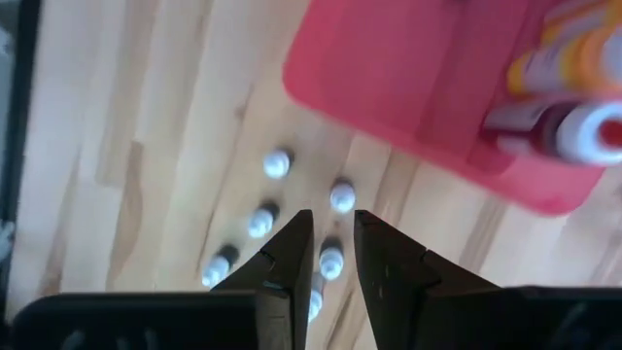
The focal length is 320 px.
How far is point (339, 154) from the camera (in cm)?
25.1
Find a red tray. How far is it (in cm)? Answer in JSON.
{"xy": [398, 62], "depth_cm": 23.4}
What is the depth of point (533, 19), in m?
0.220
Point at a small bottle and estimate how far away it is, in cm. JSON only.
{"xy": [569, 131], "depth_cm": 14.8}
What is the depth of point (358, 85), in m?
0.240
